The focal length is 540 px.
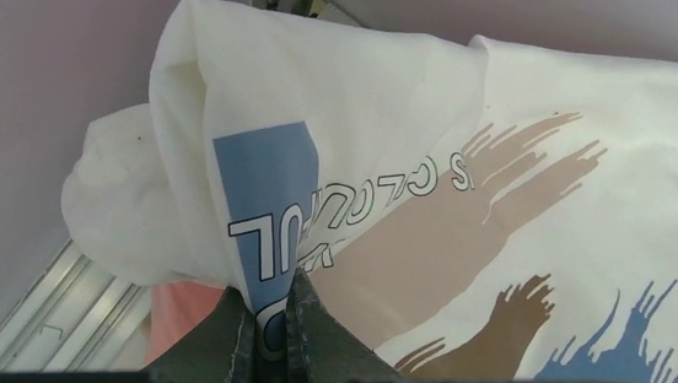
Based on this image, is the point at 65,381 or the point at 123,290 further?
the point at 123,290

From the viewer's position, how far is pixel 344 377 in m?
0.075

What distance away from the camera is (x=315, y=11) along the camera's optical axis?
33.2 centimetres

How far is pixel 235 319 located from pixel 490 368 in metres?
0.172

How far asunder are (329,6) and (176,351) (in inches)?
11.16

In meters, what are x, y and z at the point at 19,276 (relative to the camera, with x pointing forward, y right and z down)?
(0.274, -0.177, 0.047)

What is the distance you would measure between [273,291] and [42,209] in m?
0.195

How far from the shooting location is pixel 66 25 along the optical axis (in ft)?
0.620

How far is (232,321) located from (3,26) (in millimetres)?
135

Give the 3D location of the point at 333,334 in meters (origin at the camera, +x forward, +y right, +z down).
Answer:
(0.094, -0.001, 0.026)

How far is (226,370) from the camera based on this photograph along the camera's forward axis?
0.076m

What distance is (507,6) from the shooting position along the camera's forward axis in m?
0.268

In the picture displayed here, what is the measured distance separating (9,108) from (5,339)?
157mm

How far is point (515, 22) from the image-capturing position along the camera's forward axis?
27.4 centimetres

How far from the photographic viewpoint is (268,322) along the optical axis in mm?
108

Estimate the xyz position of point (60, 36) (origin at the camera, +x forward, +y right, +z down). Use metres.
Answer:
(0.189, -0.104, -0.058)

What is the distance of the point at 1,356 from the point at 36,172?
0.396 ft

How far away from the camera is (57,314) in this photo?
284mm

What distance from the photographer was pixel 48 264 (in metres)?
0.287
